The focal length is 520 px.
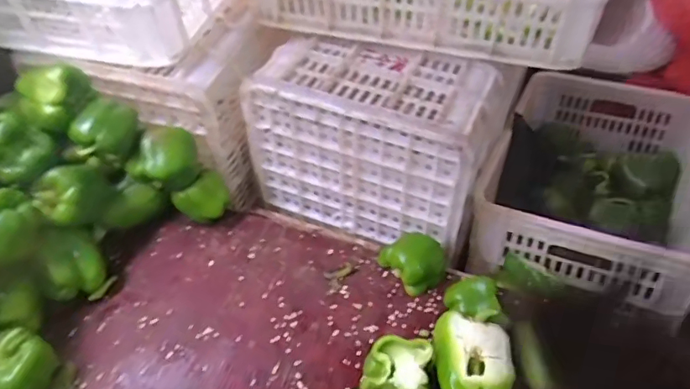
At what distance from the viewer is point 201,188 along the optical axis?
0.79m

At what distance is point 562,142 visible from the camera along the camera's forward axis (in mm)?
1170

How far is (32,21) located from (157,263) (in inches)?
15.25

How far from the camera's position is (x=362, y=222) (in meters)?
0.85

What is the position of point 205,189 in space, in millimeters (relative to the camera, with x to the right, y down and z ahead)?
(-210, -8, 790)

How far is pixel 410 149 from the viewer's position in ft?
2.26

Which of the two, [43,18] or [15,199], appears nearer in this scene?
[15,199]

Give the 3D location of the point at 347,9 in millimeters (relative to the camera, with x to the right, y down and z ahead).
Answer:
(4, -268, 760)

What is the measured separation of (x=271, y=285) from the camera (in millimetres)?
751

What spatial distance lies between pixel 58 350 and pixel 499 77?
694 mm

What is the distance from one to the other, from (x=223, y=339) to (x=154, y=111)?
35.6 centimetres

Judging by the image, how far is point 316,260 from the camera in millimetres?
779

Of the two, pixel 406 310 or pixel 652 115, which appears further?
pixel 652 115

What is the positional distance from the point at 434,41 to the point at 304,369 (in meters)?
0.48

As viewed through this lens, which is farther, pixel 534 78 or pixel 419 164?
pixel 534 78

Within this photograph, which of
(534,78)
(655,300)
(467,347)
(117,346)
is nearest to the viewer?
(467,347)

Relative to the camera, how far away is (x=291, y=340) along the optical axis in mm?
695

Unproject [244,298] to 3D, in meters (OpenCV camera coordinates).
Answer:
(-0.142, 0.147, 0.741)

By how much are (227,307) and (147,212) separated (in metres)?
0.20

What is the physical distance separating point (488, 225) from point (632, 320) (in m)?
0.27

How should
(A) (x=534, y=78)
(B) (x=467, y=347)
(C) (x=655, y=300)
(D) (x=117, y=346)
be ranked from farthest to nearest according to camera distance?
(A) (x=534, y=78), (C) (x=655, y=300), (D) (x=117, y=346), (B) (x=467, y=347)

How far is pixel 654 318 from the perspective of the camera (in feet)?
2.59

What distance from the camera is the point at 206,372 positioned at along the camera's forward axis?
0.67 meters
